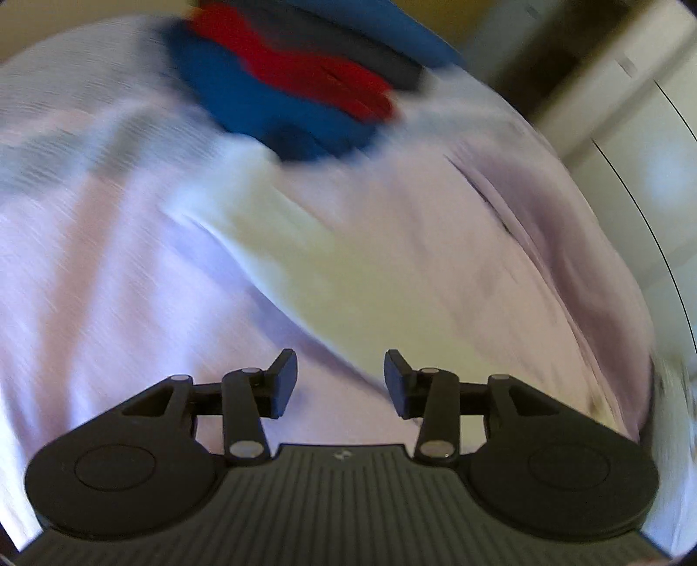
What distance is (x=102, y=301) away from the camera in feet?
0.500

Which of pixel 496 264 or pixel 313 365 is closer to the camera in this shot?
pixel 313 365

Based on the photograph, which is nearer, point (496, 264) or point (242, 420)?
point (242, 420)

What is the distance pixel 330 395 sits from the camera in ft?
0.682

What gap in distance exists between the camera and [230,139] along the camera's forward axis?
0.794 feet

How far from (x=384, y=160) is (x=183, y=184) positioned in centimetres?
24.2

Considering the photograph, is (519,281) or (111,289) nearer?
(111,289)

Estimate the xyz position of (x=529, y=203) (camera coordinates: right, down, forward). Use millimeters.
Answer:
(302, -139, 469)

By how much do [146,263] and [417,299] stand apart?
0.227m

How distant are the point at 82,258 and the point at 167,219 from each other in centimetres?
6.7

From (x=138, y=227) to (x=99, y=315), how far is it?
66mm

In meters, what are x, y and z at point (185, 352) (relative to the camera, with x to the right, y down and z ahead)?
(-0.094, 0.038, 0.170)

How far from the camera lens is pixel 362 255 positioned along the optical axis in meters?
0.276

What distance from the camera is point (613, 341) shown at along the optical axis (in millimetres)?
459

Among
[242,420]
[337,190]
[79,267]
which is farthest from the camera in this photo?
[337,190]

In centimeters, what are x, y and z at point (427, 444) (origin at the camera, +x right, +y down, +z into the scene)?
(1.7, 3.4, 6.4)

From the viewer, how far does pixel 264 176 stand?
0.783ft

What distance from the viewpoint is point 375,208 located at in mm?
322

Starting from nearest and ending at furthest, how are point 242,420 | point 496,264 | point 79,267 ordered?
point 242,420 < point 79,267 < point 496,264

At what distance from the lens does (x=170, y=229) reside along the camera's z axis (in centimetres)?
19.7

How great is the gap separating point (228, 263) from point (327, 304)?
0.075 meters

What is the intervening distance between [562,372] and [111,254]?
0.555 metres

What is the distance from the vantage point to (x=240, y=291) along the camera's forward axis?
206 millimetres
